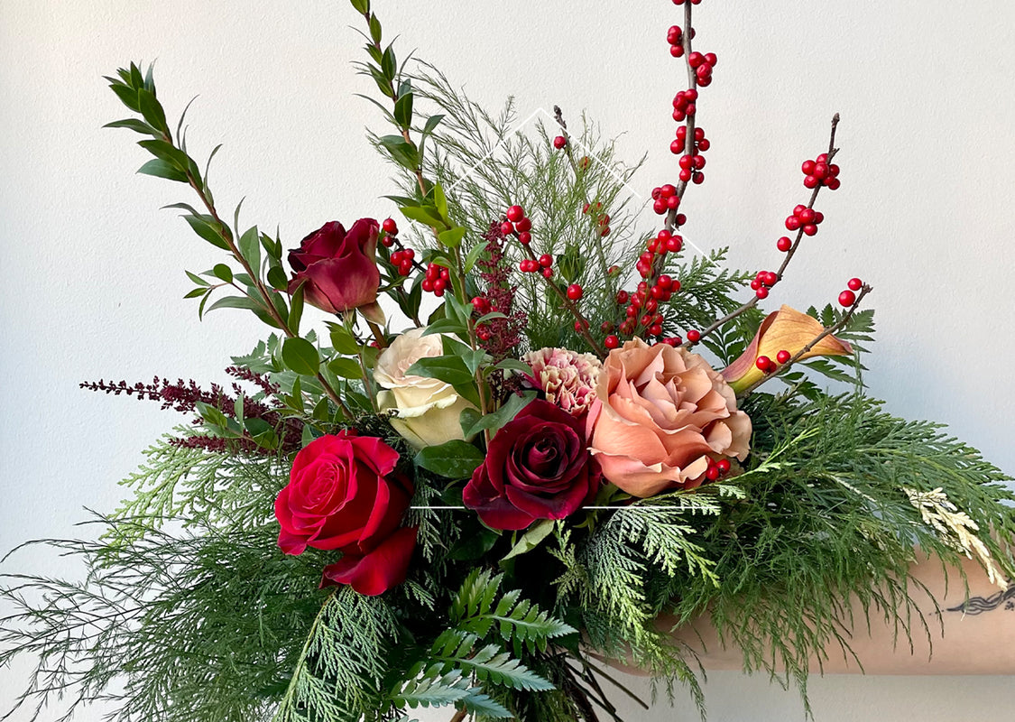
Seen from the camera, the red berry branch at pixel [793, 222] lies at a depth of seven hundred forty-seven millimetres.
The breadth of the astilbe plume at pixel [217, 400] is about fifty-one millimetres.
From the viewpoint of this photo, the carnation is seven hundred twenty-four millimetres away.
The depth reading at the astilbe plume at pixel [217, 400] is seven hundred twenty-six millimetres.
